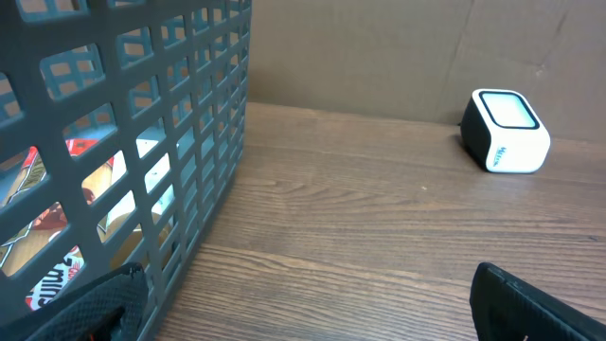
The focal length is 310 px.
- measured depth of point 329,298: 0.27 m
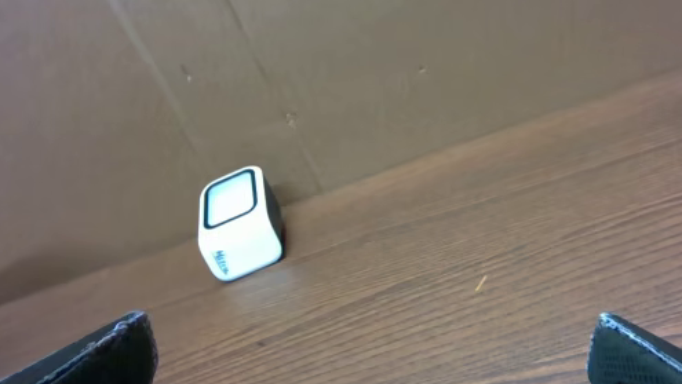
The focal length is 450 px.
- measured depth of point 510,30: 0.54 m
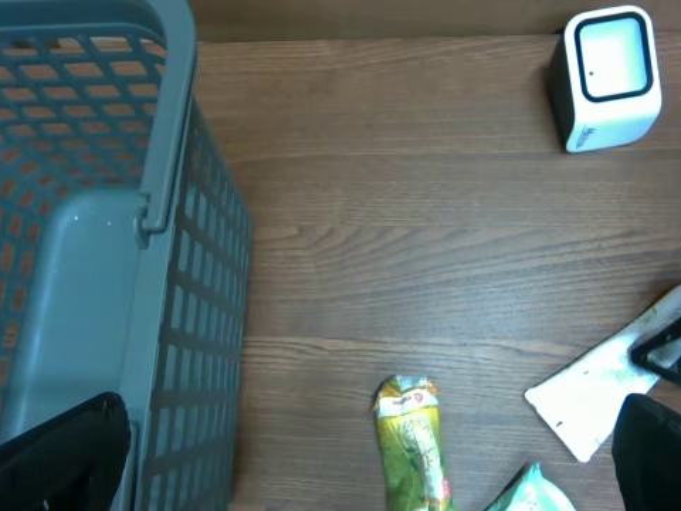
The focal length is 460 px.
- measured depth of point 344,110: 0.56 m
